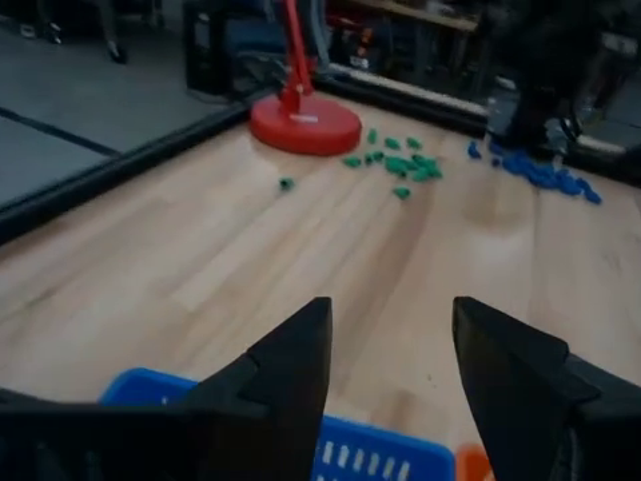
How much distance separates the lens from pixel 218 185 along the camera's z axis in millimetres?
454

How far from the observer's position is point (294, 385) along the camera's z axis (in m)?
0.066

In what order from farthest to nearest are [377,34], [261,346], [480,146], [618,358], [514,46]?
[377,34]
[480,146]
[514,46]
[618,358]
[261,346]

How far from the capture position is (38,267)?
32.5 cm

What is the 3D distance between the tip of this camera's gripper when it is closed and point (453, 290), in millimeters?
271

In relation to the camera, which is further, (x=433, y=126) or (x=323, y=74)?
(x=323, y=74)

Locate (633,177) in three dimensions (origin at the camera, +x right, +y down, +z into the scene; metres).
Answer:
(0.472, -0.096, 0.607)

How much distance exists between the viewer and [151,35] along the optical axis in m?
3.942

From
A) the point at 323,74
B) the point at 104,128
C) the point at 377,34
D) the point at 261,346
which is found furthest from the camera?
the point at 377,34

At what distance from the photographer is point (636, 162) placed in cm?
61.1

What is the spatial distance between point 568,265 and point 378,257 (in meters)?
0.200

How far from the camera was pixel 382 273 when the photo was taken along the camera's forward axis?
0.369 m

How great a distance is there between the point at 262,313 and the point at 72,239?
0.165m

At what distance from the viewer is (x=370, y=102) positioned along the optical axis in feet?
2.383

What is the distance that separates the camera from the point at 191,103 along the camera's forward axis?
2878 millimetres

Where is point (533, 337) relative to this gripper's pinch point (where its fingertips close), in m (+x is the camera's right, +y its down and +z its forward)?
(0.019, -0.002, -0.031)

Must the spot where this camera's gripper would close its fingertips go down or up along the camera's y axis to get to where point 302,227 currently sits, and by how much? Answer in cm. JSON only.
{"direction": "up", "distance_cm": 3.2}

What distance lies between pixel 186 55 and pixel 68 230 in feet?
9.818

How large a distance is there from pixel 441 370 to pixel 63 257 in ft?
0.944

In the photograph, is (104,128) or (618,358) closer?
(618,358)

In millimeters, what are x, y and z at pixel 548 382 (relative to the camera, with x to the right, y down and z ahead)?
(34, 21, 61)

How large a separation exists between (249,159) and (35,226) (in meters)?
0.221

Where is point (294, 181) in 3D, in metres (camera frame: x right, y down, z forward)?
(-0.027, -0.065, 0.480)

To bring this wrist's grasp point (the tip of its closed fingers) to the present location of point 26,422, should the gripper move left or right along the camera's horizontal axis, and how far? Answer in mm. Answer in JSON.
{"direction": "left", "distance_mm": 43}

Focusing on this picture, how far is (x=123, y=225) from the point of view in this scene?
37.9cm

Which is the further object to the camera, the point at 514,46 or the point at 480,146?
the point at 480,146

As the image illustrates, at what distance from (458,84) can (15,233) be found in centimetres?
325.4
